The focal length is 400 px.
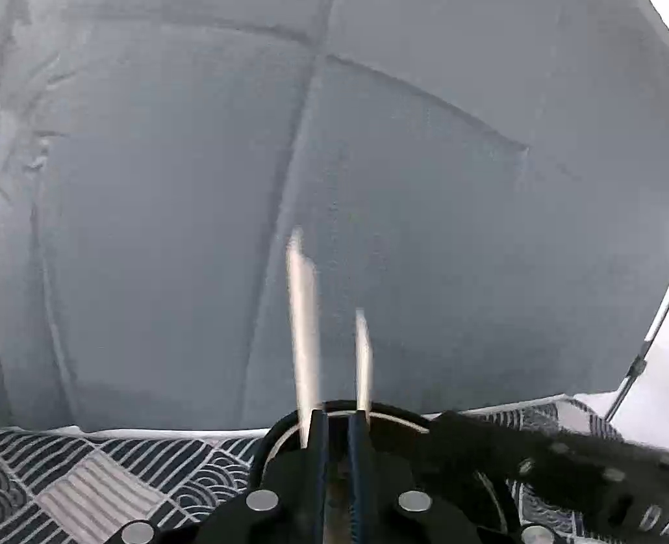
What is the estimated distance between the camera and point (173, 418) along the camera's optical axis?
0.996ft

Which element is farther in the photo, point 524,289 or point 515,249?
point 524,289

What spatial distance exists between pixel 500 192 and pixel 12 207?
0.38 m

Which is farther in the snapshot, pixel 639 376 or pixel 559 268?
pixel 639 376

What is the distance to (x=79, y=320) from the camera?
0.24 metres

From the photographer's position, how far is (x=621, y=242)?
1.476 feet

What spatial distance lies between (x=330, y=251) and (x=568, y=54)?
306 mm

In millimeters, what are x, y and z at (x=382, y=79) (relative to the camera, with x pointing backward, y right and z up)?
(-251, 32, 133)

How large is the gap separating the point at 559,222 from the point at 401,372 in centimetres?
23.2

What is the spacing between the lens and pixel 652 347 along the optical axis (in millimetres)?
681

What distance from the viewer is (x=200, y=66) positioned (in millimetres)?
207

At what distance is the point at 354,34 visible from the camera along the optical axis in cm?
23.1

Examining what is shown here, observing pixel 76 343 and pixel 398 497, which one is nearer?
pixel 398 497

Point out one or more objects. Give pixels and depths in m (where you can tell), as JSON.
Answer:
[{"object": "round metal holder", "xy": [397, 416], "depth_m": 0.171}, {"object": "grey-blue padded panel", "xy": [273, 161], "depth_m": 0.249}, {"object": "long stick", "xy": [304, 323]}, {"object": "wave-patterned cloth", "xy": [13, 486], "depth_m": 0.195}]

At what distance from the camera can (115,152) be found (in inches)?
8.21

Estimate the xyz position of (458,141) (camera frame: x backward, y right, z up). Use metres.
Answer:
(-0.292, 0.096, 0.104)

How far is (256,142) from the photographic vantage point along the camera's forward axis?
0.24 metres

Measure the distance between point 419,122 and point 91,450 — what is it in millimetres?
363
